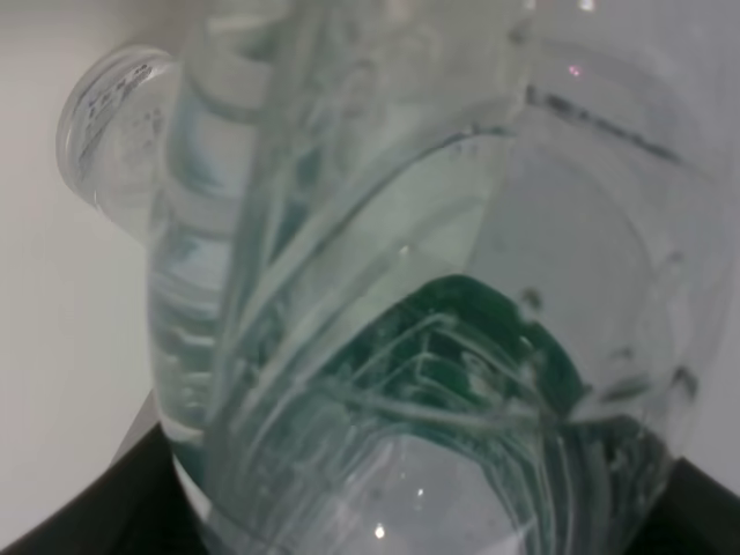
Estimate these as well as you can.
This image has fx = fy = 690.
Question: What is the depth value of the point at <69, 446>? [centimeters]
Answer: Roughly 28.2 cm from the viewpoint.

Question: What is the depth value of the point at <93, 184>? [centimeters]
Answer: Roughly 21.2 cm from the viewpoint.

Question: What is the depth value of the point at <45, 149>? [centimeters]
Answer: Roughly 19.2 cm from the viewpoint.

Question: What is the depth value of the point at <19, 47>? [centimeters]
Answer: Roughly 16.8 cm from the viewpoint.

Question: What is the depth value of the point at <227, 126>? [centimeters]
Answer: Roughly 22.5 cm from the viewpoint.

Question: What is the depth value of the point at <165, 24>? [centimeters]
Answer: Roughly 20.6 cm from the viewpoint.

